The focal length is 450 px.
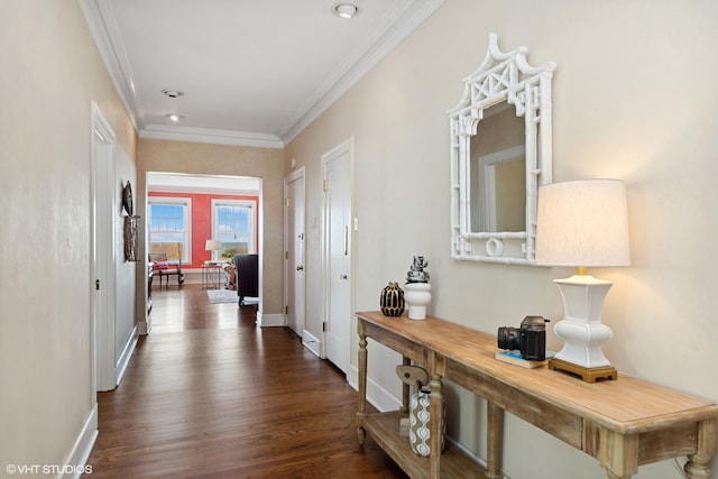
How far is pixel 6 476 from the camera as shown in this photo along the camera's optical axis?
1473mm

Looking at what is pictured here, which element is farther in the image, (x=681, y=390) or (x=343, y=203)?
(x=343, y=203)

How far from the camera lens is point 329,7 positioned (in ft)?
9.16

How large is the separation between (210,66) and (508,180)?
285 cm

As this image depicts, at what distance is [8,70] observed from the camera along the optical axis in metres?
1.51

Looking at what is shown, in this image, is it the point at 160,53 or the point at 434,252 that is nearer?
the point at 434,252

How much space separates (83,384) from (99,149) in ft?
6.07

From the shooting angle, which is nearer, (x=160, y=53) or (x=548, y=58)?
(x=548, y=58)

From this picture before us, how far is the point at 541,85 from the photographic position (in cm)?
179

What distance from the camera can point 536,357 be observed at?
152cm

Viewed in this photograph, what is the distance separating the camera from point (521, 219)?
1.92 meters

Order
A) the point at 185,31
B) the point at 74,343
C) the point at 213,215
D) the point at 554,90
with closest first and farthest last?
1. the point at 554,90
2. the point at 74,343
3. the point at 185,31
4. the point at 213,215

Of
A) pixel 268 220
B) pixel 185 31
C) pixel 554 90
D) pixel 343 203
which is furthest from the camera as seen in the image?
pixel 268 220

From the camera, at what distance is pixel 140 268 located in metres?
5.81

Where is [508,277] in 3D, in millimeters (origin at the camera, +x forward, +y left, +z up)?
(2004, -661, -168)

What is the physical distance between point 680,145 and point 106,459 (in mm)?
3026

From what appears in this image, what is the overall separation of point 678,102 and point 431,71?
4.87 feet

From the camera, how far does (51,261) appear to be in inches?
77.8

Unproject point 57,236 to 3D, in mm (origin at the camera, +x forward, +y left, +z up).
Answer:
(2074, 1376, 15)

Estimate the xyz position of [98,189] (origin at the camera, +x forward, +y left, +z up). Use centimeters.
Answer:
(356, 205, 40)

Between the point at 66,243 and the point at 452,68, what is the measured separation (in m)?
2.14

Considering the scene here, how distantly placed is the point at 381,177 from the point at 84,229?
189 centimetres

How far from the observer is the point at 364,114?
359 cm
